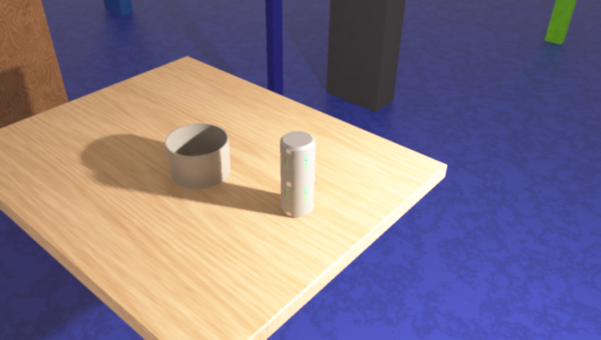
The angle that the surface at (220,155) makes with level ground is 90 degrees.
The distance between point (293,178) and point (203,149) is 26 centimeters.
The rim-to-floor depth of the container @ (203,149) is 6 centimeters.
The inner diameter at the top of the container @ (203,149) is 10 centimeters.
